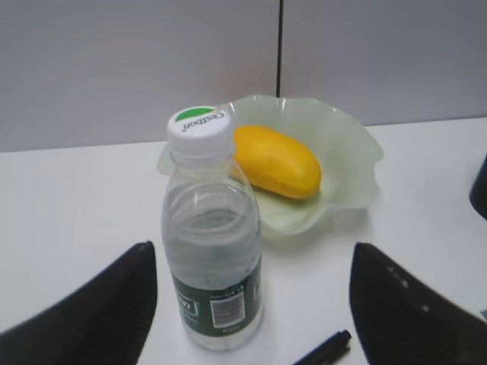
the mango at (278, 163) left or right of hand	right
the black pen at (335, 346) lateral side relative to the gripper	right
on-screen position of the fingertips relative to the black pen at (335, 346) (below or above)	above
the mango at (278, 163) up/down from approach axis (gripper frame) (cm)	down: 5.2
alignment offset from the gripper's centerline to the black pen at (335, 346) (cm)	right: 5.9, down: 13.2
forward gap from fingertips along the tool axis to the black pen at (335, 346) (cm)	9.5
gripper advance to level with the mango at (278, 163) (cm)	23.5
